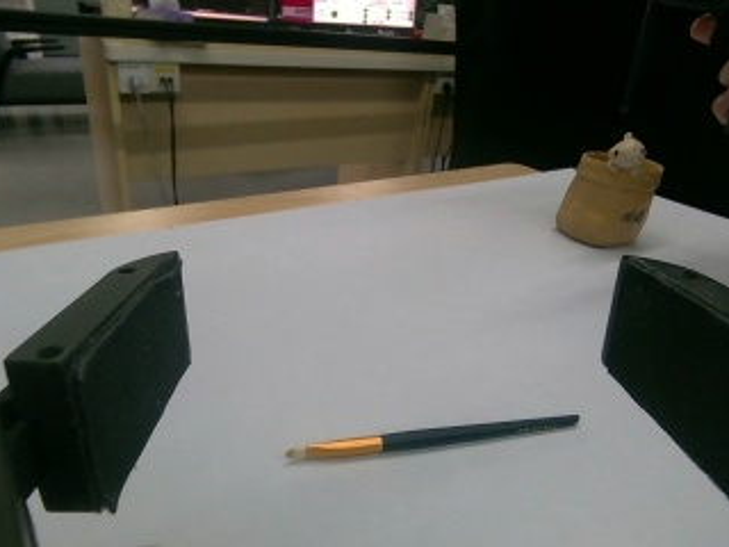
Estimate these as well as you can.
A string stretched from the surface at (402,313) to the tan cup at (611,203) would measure 25 centimeters.
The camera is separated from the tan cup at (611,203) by 47 centimeters.
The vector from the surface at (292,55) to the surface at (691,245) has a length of 140 centimeters.
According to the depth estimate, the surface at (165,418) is 24 centimeters from the camera.
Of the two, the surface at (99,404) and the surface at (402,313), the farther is the surface at (402,313).
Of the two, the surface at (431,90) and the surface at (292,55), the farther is the surface at (431,90).
